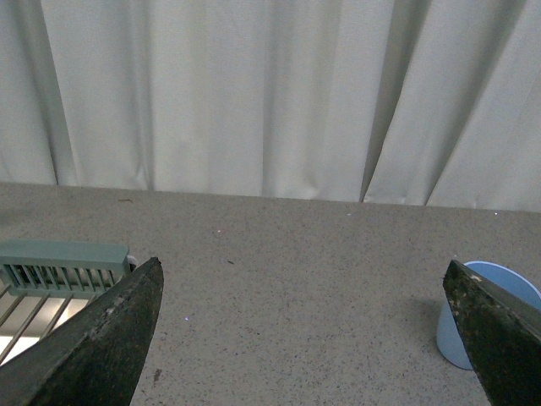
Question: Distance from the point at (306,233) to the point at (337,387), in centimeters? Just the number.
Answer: 25.6

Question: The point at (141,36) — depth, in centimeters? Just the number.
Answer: 50.1

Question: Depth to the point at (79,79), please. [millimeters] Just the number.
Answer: 522

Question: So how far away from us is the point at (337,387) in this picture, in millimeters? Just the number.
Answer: 349

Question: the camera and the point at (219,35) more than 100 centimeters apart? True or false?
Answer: false

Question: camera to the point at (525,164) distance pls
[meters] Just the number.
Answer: 0.603

